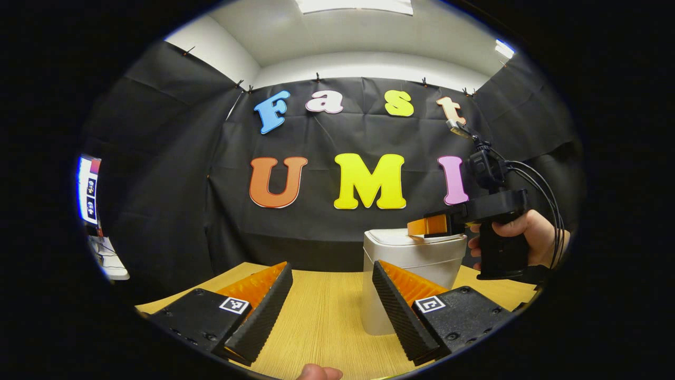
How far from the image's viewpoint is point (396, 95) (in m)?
0.847

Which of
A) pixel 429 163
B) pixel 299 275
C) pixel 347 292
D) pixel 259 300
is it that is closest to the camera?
pixel 259 300

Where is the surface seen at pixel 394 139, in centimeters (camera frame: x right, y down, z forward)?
(31.2, -32.4, 81.3)

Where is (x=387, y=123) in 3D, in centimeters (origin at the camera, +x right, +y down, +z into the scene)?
(28.7, -43.5, 82.4)

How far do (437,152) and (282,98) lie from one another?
0.989 metres

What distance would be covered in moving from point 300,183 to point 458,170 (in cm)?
81.9

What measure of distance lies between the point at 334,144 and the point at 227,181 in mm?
598

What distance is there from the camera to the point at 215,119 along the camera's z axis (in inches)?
27.40

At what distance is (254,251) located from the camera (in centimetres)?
71.0

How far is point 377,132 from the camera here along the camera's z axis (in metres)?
0.824

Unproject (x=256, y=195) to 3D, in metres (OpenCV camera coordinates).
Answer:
(-0.389, 0.011, 0.763)

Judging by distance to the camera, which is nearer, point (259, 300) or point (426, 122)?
point (259, 300)

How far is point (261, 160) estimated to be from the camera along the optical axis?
80.6cm

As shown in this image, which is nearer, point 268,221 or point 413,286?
point 413,286

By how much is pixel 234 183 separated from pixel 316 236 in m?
0.511

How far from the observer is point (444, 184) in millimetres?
728

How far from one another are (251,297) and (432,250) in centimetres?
25.3

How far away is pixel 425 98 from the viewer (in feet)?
2.745

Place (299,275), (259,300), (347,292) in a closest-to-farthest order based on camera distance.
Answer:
(259,300), (347,292), (299,275)

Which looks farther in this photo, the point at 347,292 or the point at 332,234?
the point at 332,234

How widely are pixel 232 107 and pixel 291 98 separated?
39.6cm

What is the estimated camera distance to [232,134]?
0.786 metres

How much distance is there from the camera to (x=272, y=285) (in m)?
0.099
